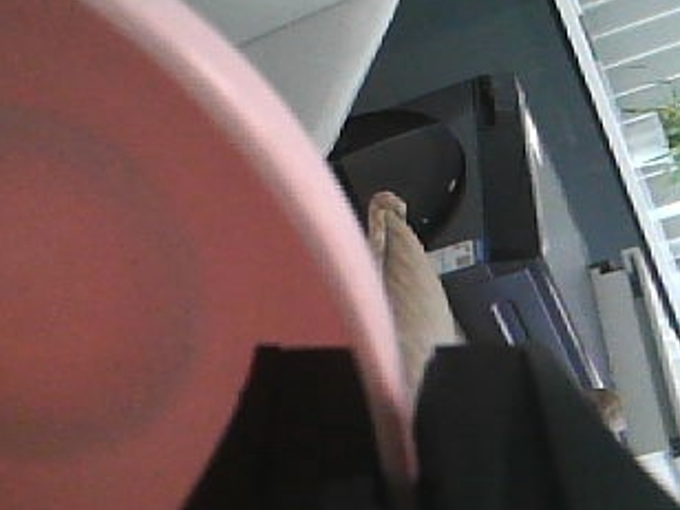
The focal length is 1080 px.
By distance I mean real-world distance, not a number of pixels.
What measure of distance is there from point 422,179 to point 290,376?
6.332 feet

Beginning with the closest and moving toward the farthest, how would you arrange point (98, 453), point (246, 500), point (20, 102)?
1. point (246, 500)
2. point (20, 102)
3. point (98, 453)

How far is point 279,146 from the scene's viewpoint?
0.374 feet

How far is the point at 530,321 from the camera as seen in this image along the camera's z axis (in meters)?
1.91

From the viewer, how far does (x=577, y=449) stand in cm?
9.6

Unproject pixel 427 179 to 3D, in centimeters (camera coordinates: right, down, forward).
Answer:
(16.3, -14.0, 202.7)

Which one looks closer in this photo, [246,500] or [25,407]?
[246,500]

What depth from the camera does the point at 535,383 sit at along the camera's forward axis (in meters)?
0.11

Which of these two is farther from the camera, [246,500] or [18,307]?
[18,307]

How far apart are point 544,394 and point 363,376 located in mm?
18

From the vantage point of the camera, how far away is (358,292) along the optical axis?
112mm

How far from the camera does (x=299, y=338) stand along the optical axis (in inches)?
6.01

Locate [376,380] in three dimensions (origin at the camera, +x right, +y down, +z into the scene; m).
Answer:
(0.004, 0.012, 0.108)

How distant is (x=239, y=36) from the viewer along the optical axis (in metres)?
1.06

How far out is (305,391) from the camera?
109mm

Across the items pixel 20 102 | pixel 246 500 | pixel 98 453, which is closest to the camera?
pixel 246 500

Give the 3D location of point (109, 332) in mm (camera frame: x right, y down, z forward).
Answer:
(-35, 11, 169)

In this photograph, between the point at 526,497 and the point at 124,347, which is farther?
the point at 124,347

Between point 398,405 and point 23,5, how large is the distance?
0.07 meters

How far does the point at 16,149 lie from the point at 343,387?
0.07 metres

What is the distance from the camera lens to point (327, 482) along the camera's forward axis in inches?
3.77

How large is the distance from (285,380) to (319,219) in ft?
0.05
